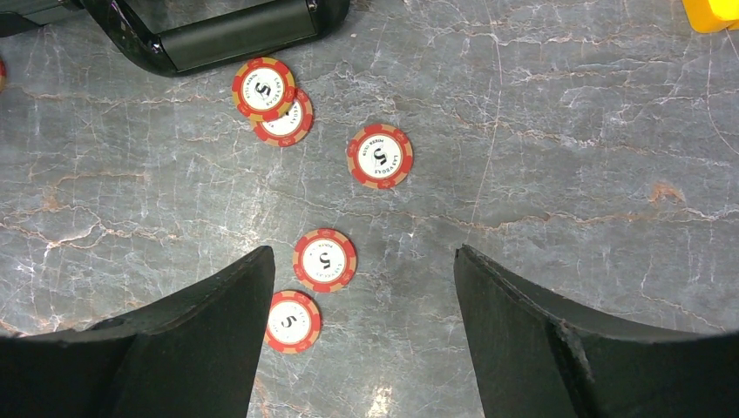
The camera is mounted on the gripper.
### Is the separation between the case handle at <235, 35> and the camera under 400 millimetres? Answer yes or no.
yes

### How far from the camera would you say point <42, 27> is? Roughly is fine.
229 millimetres

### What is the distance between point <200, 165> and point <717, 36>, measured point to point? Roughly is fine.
321 millimetres

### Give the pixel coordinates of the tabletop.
<566, 174>

